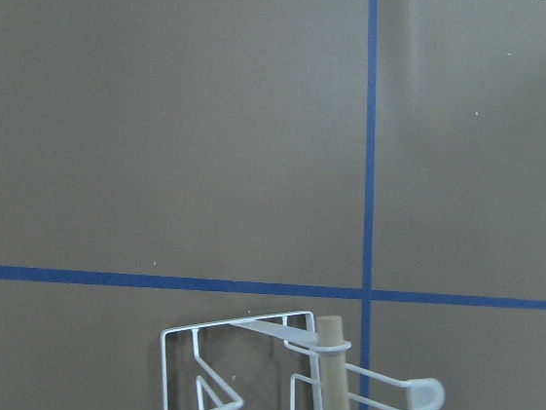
Tell me the depth offset from the spot at (161, 2) to the spot at (543, 96). Answer in inches. A rough figure will do. Answer in JSON. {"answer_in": 6}
I want to know how far the spot at (433, 107) is from the camera. Answer in inches. A rough figure will do. Answer in JSON. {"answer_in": 20}
Distance of the spot at (75, 209) from the lens (inches)? A rough figure will do. Answer in JSON. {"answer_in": 14}
how far is the spot at (75, 209) from the spot at (161, 2) in real life
Answer in inches. A rough figure will do. Answer in JSON. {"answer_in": 8}
Give me the direct distance from the spot at (63, 232) to the spot at (433, 107). Answer in inches. A rough figure will do. Answer in JSON. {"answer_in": 16}
Which lies at the greater depth: the spot at (63, 232) or the spot at (355, 404)? Answer in JSON. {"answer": "spot at (355, 404)"}
